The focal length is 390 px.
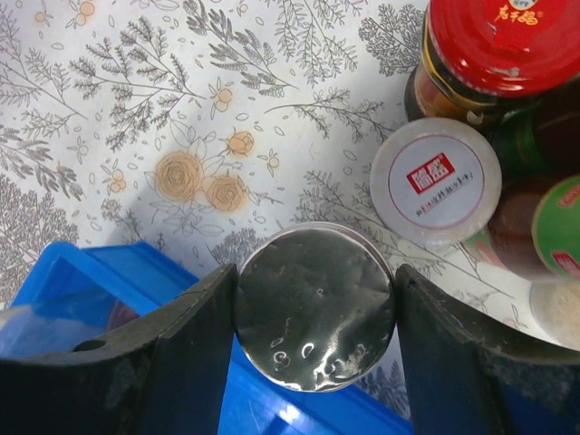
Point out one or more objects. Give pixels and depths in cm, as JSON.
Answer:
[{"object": "white-lidded jar", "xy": [436, 181], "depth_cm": 18.0}, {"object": "silver-lidded shaker", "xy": [314, 306], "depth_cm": 13.2}, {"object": "red-lidded jar", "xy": [510, 41], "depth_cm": 13.7}]

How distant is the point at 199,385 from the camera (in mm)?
99

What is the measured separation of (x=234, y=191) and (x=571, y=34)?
0.742 feet

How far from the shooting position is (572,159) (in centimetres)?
16.0

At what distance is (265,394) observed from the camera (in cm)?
20.8

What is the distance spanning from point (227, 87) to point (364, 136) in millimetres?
112

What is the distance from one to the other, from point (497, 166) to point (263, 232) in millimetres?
172

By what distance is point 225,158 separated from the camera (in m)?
0.303

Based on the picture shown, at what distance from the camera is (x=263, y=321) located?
135 mm

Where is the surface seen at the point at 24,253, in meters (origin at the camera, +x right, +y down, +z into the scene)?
(-0.220, 0.030, 0.339)

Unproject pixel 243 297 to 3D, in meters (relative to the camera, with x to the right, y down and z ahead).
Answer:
(-0.016, 0.028, 0.136)

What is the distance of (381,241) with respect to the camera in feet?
0.916

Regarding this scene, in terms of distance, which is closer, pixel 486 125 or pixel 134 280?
pixel 486 125

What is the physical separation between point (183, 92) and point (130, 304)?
16.9 cm

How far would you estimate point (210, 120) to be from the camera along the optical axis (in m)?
0.306

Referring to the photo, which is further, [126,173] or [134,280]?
[126,173]

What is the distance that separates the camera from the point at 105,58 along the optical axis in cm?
32.4

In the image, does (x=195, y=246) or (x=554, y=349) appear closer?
(x=554, y=349)
